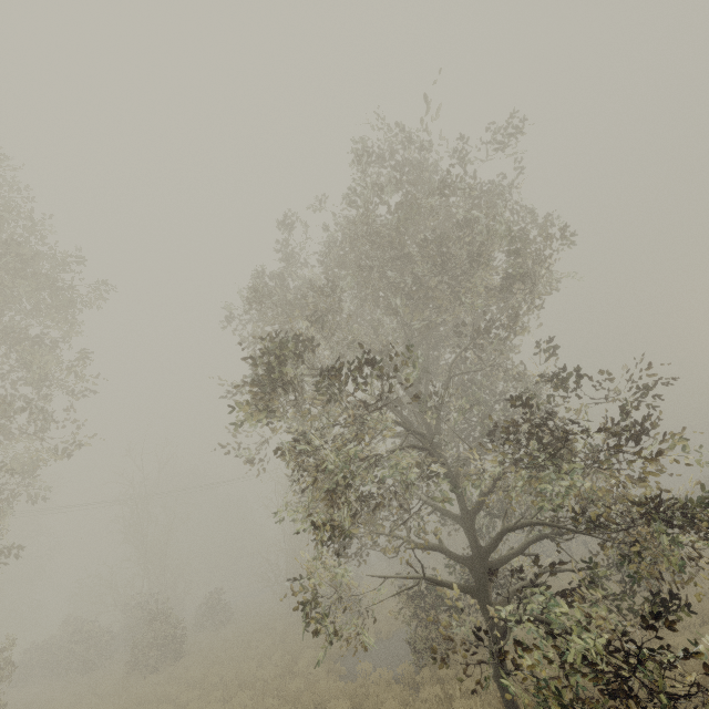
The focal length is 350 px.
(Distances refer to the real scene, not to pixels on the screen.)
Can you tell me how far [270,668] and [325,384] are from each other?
1668 cm

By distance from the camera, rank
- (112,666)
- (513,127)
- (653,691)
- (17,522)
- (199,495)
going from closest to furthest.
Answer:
1. (653,691)
2. (513,127)
3. (112,666)
4. (17,522)
5. (199,495)

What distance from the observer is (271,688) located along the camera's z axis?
1330 cm

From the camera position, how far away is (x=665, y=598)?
20.5 feet

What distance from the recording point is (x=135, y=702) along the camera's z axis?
1427 centimetres

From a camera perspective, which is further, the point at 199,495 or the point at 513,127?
the point at 199,495

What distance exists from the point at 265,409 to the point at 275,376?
715 millimetres

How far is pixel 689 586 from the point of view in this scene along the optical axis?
569 inches

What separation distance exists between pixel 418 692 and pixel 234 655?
473 inches

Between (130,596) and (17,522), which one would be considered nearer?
(130,596)

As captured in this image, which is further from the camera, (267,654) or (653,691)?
(267,654)

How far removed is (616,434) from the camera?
564 centimetres

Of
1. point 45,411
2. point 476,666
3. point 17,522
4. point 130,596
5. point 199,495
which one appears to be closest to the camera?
point 45,411

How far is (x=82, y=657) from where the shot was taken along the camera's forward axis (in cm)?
2122

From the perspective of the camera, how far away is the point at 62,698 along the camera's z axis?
17406mm

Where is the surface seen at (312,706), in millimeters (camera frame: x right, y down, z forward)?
(-1319, 11170, 11258)

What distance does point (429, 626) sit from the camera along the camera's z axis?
1270 centimetres

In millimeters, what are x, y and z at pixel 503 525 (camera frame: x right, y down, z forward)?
(3691, 4240, 8781)

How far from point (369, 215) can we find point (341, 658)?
1878 cm

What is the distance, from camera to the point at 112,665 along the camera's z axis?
2142 cm
